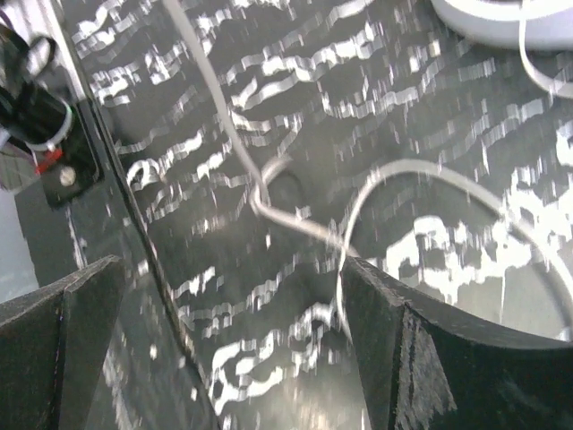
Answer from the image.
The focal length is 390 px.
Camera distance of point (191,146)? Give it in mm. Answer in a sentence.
The z-distance from the camera to point (191,146) is 377 millimetres.
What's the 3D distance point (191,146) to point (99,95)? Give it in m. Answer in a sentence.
The Euclidean distance from point (191,146) to point (99,95) measures 0.157 metres.
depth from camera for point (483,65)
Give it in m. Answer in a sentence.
Point (483,65) has a depth from the camera of 0.330 metres.
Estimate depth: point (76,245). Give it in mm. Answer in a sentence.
Along the camera's viewing axis, point (76,245) is 370 millimetres out.
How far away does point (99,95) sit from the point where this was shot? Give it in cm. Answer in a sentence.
Point (99,95) has a depth from the camera of 43.7 centimetres.
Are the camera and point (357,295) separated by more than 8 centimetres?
yes
